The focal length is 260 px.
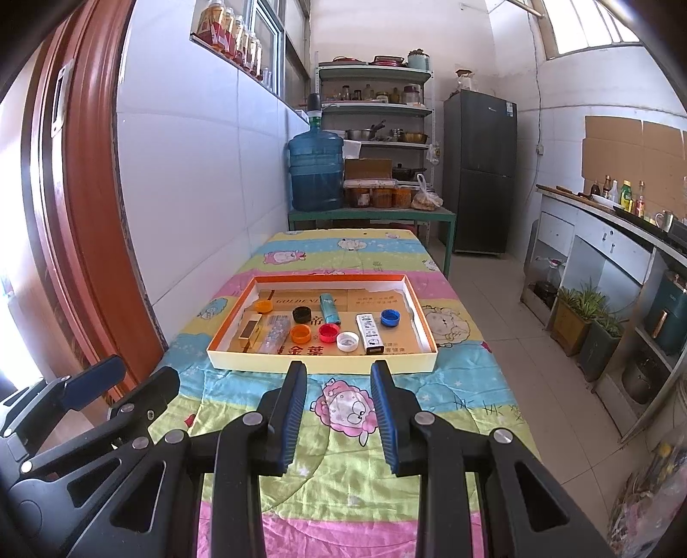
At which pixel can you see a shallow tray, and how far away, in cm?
(320, 363), 31.6 cm

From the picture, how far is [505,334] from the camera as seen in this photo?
3.959ft

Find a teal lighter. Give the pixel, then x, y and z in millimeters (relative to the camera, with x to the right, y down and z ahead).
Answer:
(329, 310), at (-18, 17, 426)

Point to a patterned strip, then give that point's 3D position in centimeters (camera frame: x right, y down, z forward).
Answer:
[275, 335], at (-9.3, 5.0, 36.5)

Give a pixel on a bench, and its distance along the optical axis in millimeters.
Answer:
(344,472), 211 millimeters

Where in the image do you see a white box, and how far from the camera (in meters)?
(370, 333), 0.379 meters

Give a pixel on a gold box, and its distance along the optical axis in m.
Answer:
(250,333), 0.372 m

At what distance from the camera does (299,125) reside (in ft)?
4.445

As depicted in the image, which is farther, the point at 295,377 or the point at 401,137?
the point at 401,137

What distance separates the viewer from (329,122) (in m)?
2.110

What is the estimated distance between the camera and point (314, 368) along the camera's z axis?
12.63 inches

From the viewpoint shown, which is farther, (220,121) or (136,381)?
(220,121)

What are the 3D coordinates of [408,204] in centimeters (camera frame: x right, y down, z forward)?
(34.1, -48.5, 123.9)

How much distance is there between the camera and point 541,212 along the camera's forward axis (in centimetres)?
115.1

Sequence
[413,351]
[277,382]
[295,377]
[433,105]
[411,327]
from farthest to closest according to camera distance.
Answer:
[433,105]
[411,327]
[413,351]
[277,382]
[295,377]

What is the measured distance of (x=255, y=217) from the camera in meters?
0.777

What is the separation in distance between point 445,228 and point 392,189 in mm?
1407

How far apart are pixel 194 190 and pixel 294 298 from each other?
30.1cm

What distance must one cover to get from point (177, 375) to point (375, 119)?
2.639 m

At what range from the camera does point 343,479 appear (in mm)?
205

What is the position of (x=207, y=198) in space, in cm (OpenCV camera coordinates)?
(-28.6, -21.9, 48.3)

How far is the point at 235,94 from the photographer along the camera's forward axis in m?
0.511

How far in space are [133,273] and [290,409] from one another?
354mm
